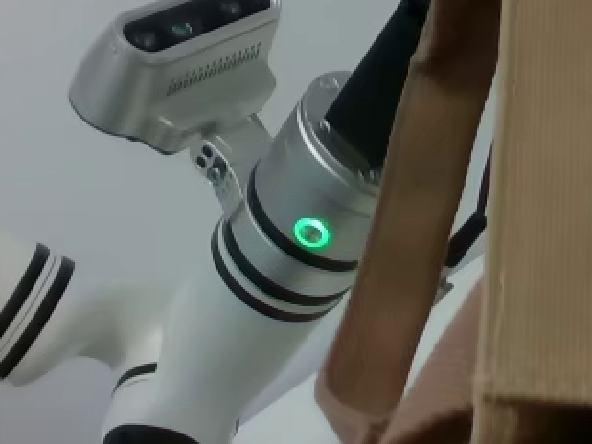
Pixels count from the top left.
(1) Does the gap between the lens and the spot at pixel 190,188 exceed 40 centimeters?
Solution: Yep.
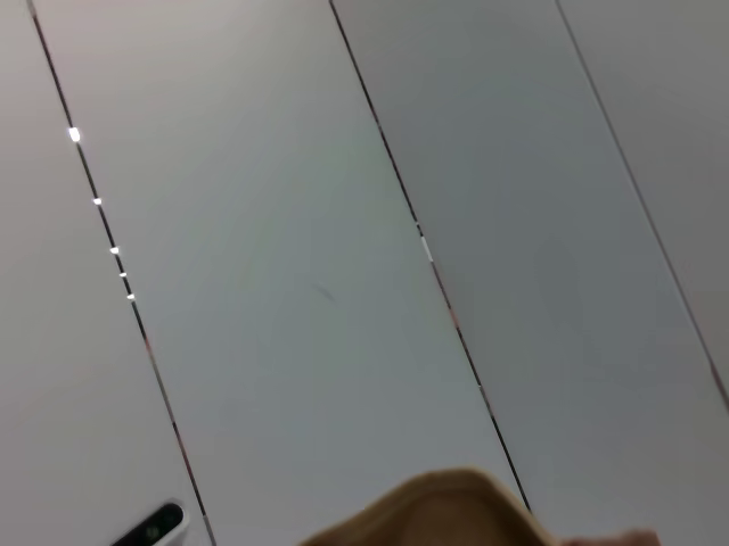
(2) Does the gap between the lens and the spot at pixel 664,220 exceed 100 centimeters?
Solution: Nope.
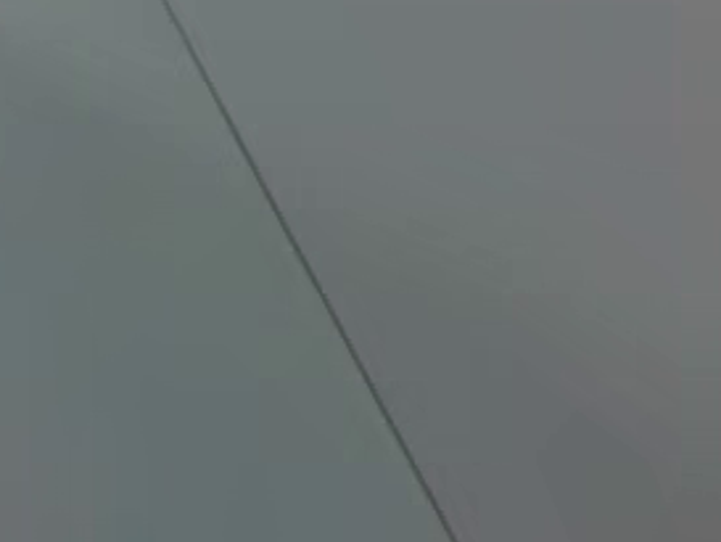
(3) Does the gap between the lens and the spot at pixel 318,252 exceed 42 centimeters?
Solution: Yep.
